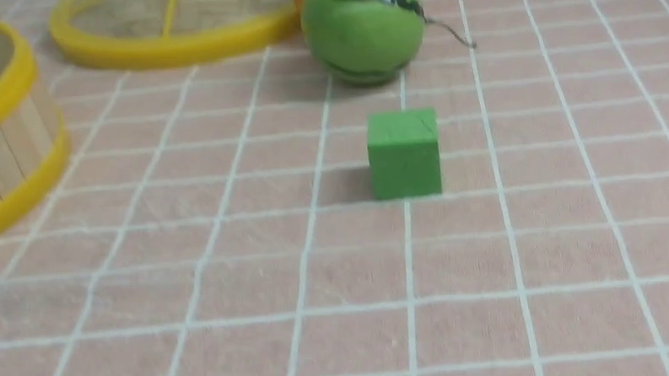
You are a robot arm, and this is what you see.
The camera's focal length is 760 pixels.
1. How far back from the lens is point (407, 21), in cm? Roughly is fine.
About 48 cm.
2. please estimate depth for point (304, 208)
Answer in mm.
About 401 mm.
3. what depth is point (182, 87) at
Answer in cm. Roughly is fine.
About 54 cm.
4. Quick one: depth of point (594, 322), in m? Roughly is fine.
About 0.30 m.
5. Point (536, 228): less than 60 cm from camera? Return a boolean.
True
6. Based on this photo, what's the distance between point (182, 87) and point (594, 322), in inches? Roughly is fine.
About 13 in.
